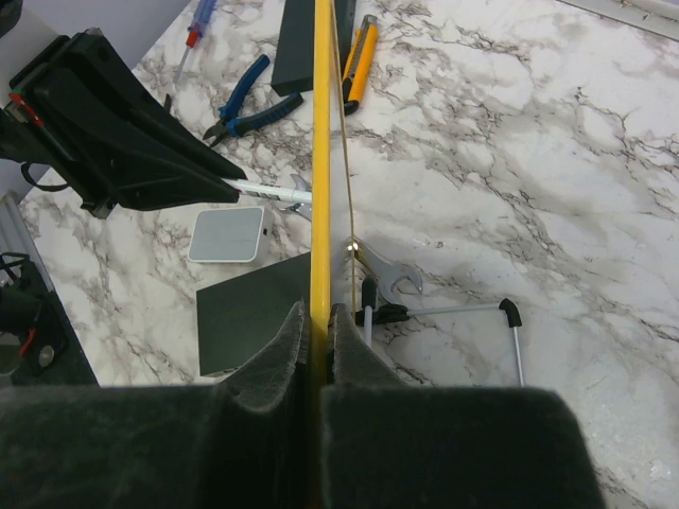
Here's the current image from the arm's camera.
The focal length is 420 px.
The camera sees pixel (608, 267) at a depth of 0.35 m.
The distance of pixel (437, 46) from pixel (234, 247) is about 0.34 m.
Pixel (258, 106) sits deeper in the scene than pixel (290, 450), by 0.52 m.
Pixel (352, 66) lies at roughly 0.51 m from the camera.
